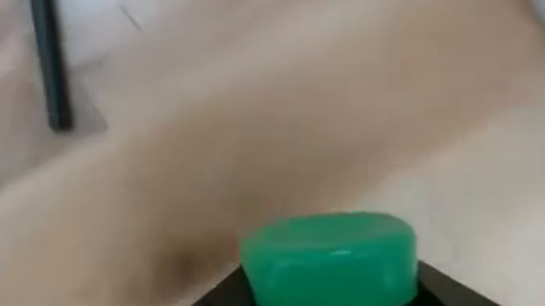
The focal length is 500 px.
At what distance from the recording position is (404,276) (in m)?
0.083

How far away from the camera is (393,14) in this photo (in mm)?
121

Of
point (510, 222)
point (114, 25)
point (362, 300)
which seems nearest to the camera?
point (362, 300)

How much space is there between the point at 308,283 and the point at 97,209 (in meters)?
0.059

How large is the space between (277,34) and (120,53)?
3.5 centimetres

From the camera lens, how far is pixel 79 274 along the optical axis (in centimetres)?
11.6

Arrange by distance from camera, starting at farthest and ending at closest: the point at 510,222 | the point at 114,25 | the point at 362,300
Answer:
the point at 510,222 > the point at 114,25 > the point at 362,300

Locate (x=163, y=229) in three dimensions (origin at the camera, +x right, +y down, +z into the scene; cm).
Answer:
(-2.6, 1.8, 11.8)

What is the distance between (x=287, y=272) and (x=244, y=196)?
4.2 cm

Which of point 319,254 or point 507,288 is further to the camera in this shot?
point 507,288

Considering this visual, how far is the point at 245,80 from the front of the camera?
0.385 ft

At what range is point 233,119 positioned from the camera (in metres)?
0.118

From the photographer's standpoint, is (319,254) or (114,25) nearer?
(319,254)

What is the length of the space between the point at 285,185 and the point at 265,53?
0.103ft

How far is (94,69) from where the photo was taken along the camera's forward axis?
112 mm

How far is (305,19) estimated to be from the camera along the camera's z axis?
0.387 feet

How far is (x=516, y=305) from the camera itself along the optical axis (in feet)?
0.447

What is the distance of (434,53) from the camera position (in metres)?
0.124

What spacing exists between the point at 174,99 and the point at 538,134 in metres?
0.095

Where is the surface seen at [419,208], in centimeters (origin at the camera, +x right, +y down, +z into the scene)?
(3.8, 1.5, 12.8)

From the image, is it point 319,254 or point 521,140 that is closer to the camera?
point 319,254

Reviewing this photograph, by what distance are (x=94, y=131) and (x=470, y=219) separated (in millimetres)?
97

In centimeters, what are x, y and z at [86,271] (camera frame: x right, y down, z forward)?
(-4.3, 2.8, 11.6)
